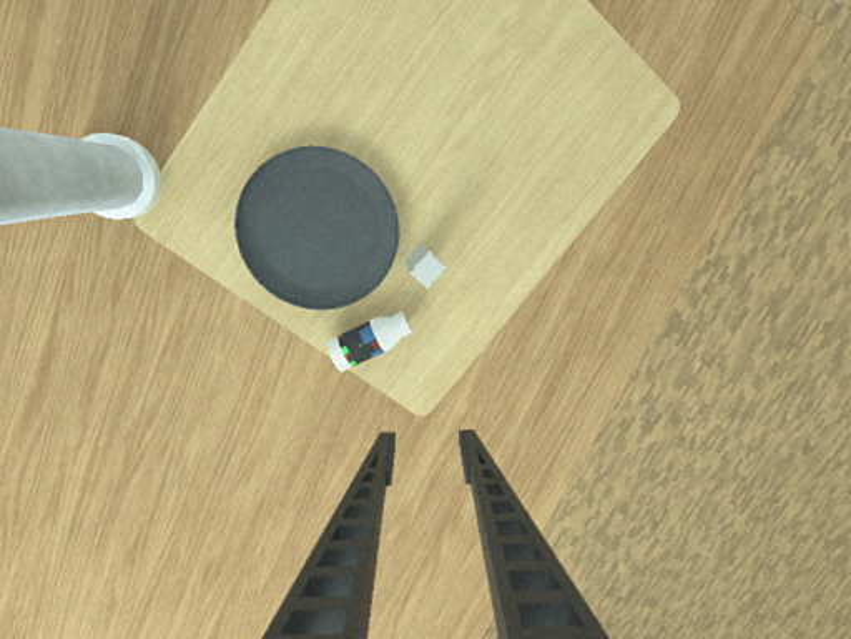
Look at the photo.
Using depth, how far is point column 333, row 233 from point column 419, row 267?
approx. 134 millimetres
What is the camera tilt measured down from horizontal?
approx. 73 degrees
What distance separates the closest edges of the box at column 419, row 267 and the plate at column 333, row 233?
approx. 13 millimetres
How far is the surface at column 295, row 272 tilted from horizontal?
approx. 0 degrees
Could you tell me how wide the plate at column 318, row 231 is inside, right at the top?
approx. 187 millimetres
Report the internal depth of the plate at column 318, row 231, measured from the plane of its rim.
approx. 14 millimetres
